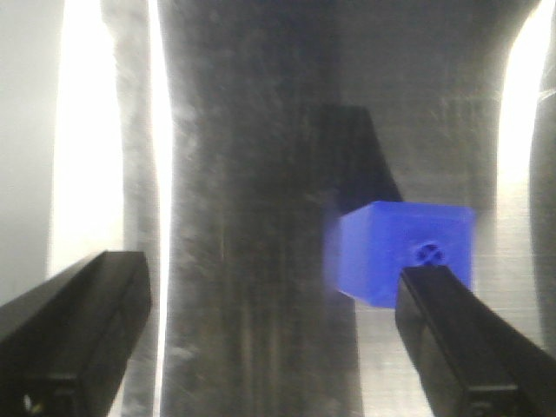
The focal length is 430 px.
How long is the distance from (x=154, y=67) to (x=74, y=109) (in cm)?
5.5

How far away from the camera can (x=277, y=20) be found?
0.279 m

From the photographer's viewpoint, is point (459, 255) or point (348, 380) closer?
point (459, 255)

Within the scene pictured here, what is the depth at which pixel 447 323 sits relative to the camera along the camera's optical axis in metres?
0.089

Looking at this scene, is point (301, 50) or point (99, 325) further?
point (301, 50)

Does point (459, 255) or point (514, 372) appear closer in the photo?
point (514, 372)

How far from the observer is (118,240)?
0.251m

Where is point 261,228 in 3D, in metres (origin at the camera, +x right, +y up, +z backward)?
(-0.004, -0.023, -0.254)

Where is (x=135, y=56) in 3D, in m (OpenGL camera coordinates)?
(-0.083, 0.085, -0.273)

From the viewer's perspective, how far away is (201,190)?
25.7cm

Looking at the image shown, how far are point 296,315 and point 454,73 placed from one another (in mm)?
182

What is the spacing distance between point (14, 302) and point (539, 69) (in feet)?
1.029

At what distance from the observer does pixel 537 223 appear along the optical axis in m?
0.259

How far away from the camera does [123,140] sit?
260 mm

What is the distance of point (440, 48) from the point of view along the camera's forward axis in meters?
0.280

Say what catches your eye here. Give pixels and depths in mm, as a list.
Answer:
- tiny knob [428, 254]: 178 mm
- brushed stainless-steel worktop [243, 175]: 259 mm

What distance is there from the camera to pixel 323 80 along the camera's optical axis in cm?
27.2

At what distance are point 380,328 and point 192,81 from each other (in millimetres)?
186
